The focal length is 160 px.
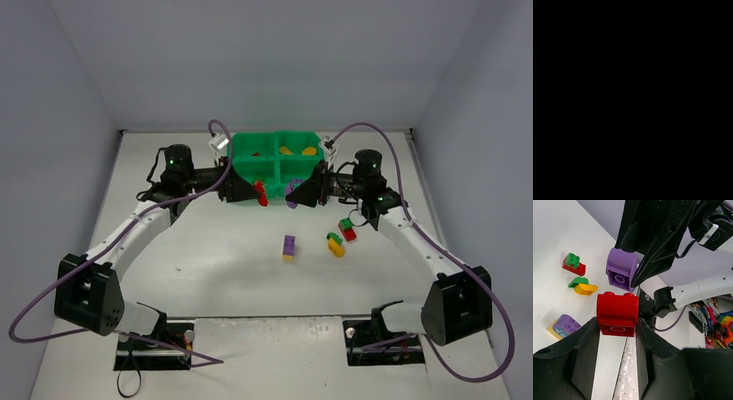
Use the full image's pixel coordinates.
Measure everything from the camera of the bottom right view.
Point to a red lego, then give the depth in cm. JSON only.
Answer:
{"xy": [616, 314], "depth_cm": 12.1}

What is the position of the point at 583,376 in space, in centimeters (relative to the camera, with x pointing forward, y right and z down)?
(8.5, -2.6, 4.1)

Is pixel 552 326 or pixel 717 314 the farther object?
pixel 717 314

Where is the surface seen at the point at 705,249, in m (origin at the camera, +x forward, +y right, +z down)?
(0.733, 0.317, -0.223)

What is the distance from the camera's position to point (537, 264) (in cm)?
39.3

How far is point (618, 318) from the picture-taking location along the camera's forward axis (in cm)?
12.5

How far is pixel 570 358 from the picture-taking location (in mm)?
65

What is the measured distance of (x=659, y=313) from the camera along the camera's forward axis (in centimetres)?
55.7

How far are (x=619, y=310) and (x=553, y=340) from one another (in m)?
0.300

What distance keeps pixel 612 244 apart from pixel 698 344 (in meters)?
0.691

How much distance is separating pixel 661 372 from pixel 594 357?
0.076m

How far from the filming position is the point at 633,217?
203 mm

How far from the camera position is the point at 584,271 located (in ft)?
1.553

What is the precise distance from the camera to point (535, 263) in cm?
39.0

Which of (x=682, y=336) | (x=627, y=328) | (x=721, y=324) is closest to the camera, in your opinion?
(x=627, y=328)

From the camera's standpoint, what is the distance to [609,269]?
18.9 centimetres

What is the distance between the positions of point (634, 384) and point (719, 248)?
415 mm

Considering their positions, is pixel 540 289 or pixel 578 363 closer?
pixel 578 363
